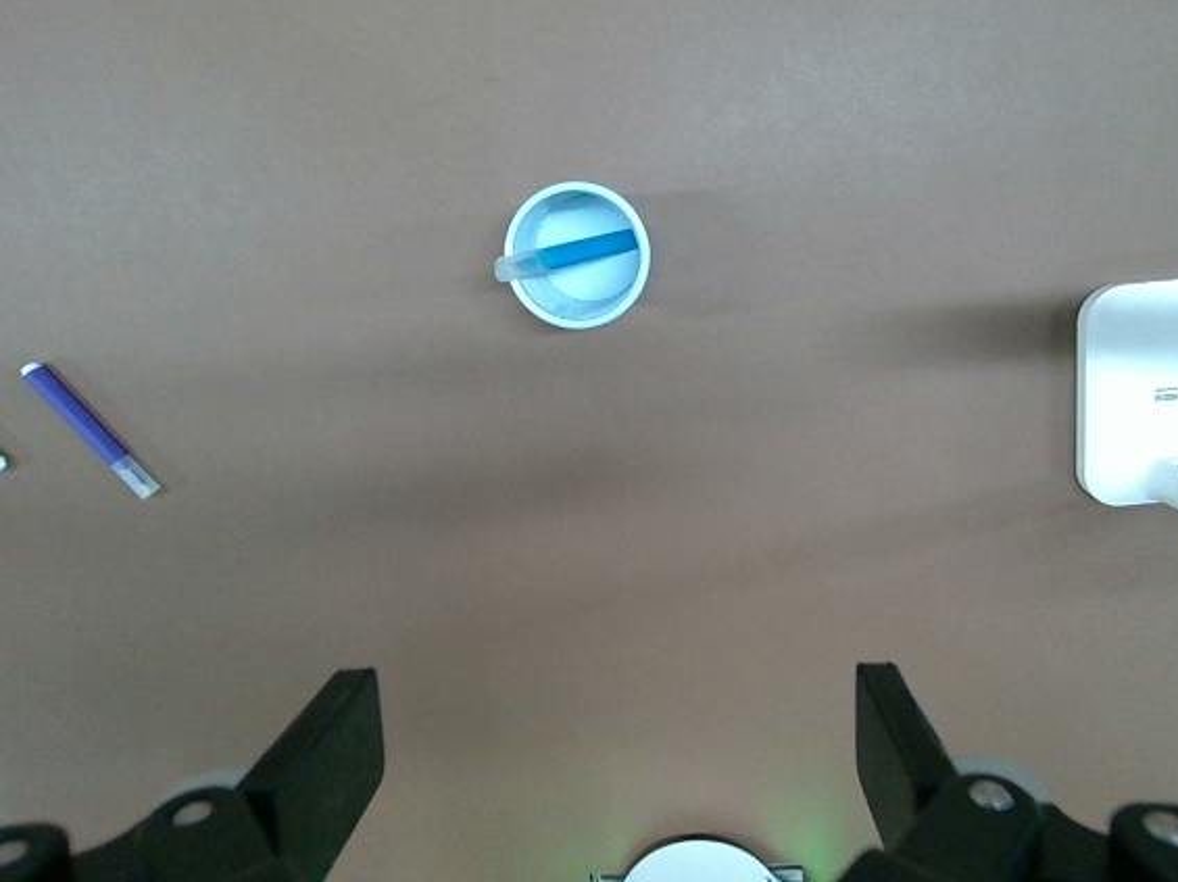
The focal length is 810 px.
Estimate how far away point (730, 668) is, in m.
0.663
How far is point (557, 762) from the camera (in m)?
0.687
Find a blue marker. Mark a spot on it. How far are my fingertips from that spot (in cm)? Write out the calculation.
Where the fingertips would meet: pixel (618, 678), depth ≈ 16.4 cm
Blue marker: pixel (44, 380), depth ≈ 61.5 cm
Ahead = object depth - fingertip depth = 61.5 - 16.4 = 45.1 cm
Right of the fingertips ≈ -47.2 cm
Down from the fingertips ≈ -6.3 cm
Straight-line distance = √(ahead² + right² + down²) = √(45.1² + (-47.2)² + (-6.3)²) = 65.6 cm
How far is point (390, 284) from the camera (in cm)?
60.2
